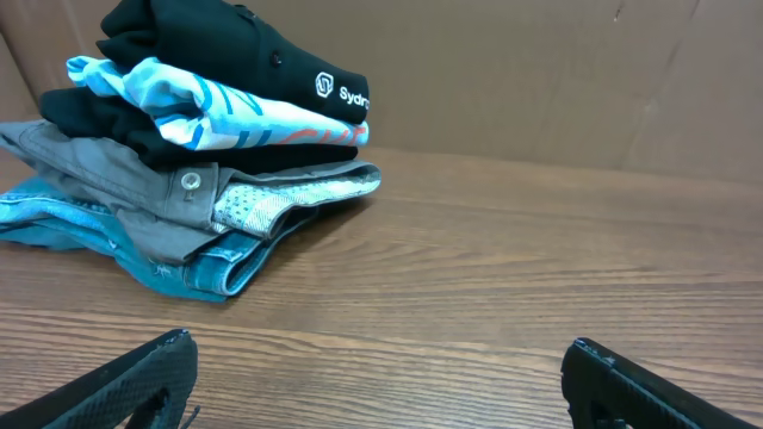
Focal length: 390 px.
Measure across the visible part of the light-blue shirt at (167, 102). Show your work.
True size ≈ 23.2 cm
Opposite edges: (68, 72), (306, 144)
Size in the image = sqrt((306 - 68)^2 + (144 - 72)^2) = 249 px
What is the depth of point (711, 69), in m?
0.536
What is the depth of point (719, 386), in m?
0.286
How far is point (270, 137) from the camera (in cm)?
30.9
